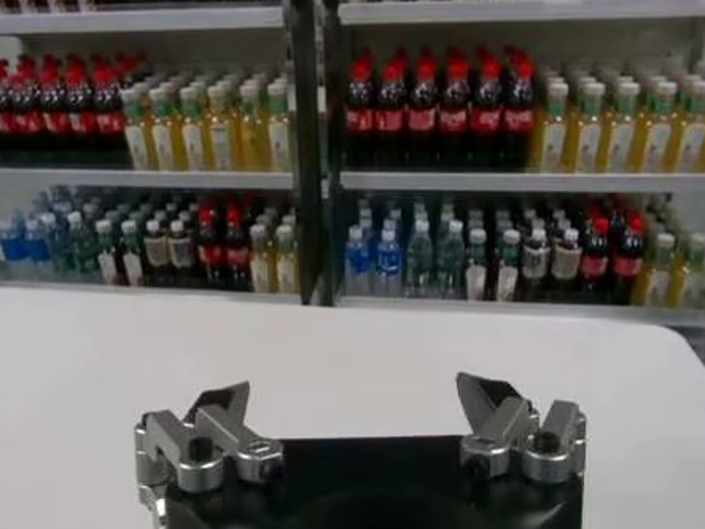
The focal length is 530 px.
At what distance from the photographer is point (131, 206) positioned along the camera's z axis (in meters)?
1.54

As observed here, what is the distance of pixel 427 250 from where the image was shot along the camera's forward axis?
131.1cm

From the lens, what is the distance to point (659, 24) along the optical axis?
136.1 cm

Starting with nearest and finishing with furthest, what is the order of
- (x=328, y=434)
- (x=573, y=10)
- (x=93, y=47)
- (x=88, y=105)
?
1. (x=328, y=434)
2. (x=573, y=10)
3. (x=88, y=105)
4. (x=93, y=47)

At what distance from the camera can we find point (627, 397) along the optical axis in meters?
0.45

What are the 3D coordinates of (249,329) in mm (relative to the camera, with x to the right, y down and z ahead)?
(-109, 68, 551)

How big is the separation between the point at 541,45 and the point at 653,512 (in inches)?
51.61

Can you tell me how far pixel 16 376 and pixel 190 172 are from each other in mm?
881

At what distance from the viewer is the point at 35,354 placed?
51.6 cm

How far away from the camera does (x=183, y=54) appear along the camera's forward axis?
1.50 m

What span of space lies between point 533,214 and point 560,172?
0.18m

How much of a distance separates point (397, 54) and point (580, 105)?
471mm

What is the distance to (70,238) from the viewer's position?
1438mm

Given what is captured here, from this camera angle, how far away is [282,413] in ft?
1.44

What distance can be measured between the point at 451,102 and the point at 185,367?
91.4 centimetres

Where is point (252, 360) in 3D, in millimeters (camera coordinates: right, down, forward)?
(-96, 92, 501)

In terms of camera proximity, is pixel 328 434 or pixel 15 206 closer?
pixel 328 434

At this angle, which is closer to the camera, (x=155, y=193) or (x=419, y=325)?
(x=419, y=325)

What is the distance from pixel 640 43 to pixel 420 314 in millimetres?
1227

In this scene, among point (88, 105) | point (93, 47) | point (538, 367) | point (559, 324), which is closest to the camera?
point (538, 367)

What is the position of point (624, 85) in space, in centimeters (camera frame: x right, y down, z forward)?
(57.8, -38.0, 113.4)

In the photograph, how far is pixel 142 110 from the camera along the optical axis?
1.29 metres

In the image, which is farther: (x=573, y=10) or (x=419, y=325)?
(x=573, y=10)
